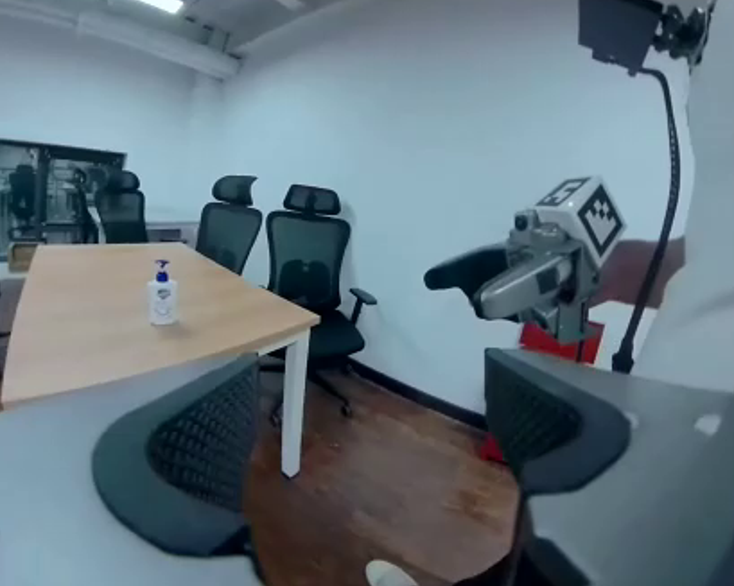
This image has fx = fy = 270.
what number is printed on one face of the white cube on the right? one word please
5
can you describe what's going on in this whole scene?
it's an office-type room with white walls, a dark wood-look floor and a light wooden table surrounded by black mesh chairs. a pump bottle stands on the table, and a second gripper with a marker cube on it shows up on the right. the black textured fingers of the gripper holding the camera poke in at the bottom.
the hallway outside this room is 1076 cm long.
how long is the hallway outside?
1076 cm long
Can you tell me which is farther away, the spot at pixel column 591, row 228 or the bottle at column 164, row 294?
The bottle at column 164, row 294.
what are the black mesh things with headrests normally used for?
they're for sitting on, usually at a desk or table.
